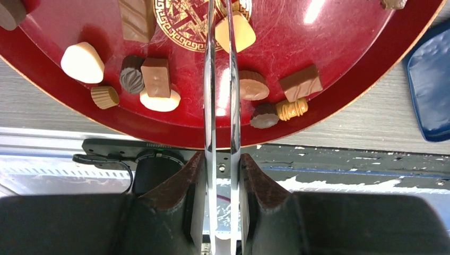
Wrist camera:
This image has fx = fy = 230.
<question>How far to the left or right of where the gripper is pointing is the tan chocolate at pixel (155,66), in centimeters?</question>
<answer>left by 5.4</answer>
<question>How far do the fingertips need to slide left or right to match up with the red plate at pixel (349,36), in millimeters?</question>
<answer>right by 103</answer>
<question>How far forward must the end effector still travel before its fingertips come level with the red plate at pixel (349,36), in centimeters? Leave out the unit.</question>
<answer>9.2</answer>
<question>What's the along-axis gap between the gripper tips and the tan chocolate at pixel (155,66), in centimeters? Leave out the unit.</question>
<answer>7.7</answer>
